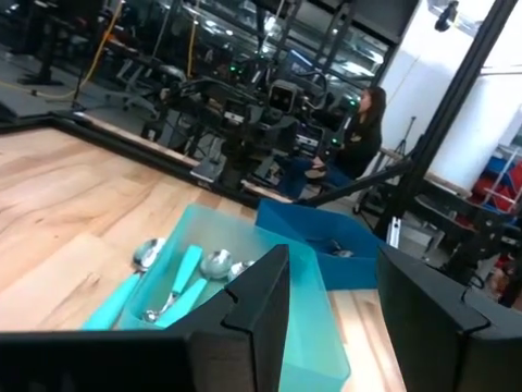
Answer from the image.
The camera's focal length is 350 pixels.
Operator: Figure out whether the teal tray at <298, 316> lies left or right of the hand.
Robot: That's left.
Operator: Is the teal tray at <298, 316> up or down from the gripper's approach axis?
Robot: Move the gripper down.
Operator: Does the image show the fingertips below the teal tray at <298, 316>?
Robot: No.
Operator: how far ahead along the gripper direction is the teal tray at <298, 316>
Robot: 27.1 centimeters along the approach axis.
